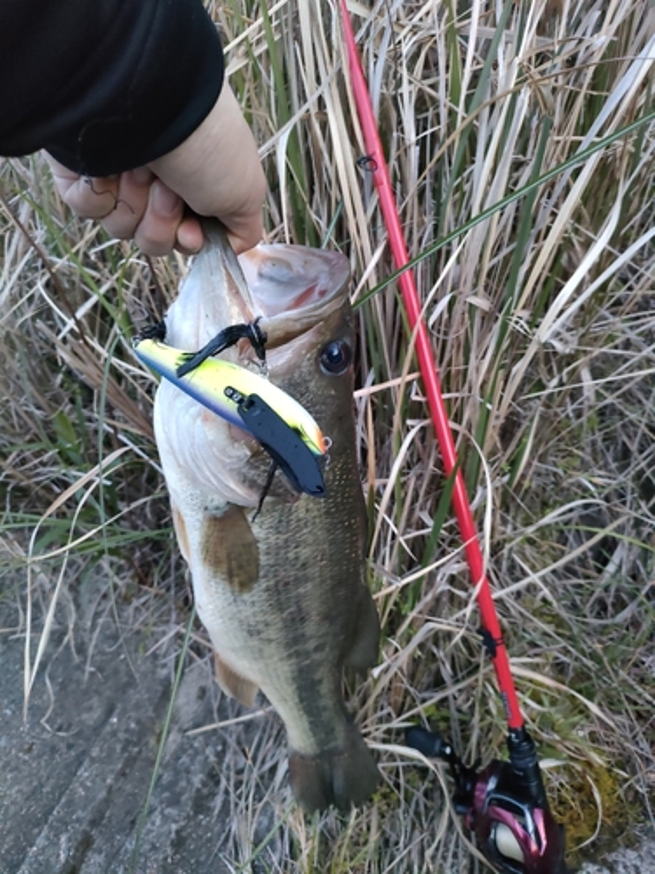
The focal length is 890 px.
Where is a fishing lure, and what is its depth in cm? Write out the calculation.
Position in the image: (245, 406)
Edges: (144, 331), (324, 464)
Apparent size = sqrt((324 - 144)^2 + (464 - 331)^2) = 224 px
Real size ≈ 11.5 cm
Distance = focal length * real size / apparent size = 890 * 11.5 / 224 = 45.7 cm
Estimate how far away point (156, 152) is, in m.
0.403
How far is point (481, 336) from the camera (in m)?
0.653
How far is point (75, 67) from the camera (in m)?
0.374
